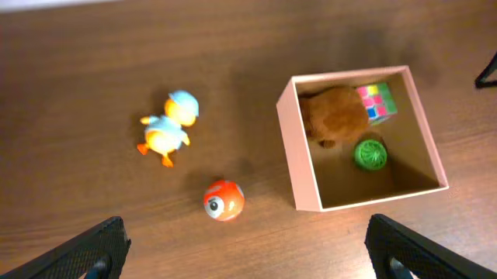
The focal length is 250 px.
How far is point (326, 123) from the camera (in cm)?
38.6
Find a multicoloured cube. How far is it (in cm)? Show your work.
Pixel: (375, 94)
Opposite edges: (371, 84), (385, 120)
Apparent size = sqrt((385 - 371)^2 + (120 - 84)^2) = 39 px
Actual size ≈ 6.4 cm
Distance = focal length * actual size / apparent size = 250 * 6.4 / 39 = 41.0 cm
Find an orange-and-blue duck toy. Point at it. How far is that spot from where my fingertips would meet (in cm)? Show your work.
Where the fingertips would meet: at (247, 229), depth ≈ 9.5 cm
Orange-and-blue duck toy: at (166, 136), depth ≈ 38.1 cm
Ahead = object depth - fingertip depth = 38.1 - 9.5 = 28.6 cm
Right of the fingertips ≈ -12.5 cm
Down from the fingertips ≈ -4.0 cm
Distance = sqrt(ahead^2 + right^2 + down^2) = sqrt(28.6^2 + (-12.5)^2 + (-4.0)^2) = 31.5 cm
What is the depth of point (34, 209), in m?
0.378
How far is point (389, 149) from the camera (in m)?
0.438
